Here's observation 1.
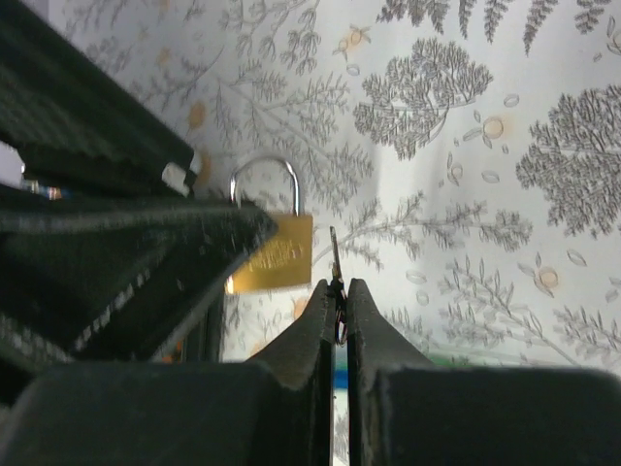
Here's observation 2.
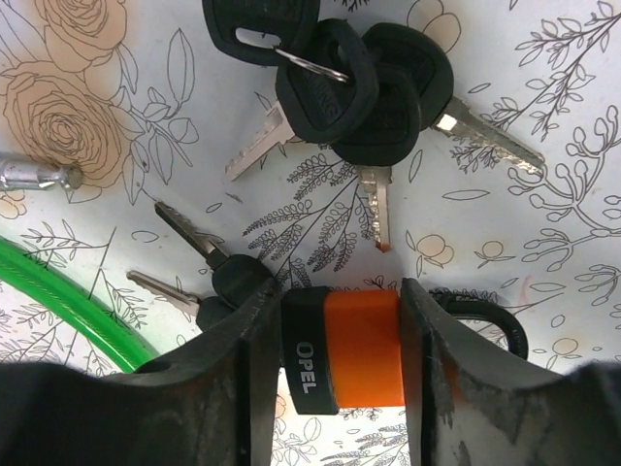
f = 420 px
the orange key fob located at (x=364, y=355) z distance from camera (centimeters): 14
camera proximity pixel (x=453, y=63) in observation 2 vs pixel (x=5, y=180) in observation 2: pixel (x=453, y=63) in observation 2
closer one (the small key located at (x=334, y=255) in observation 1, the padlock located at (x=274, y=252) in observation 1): padlock
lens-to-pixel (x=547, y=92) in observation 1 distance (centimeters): 17
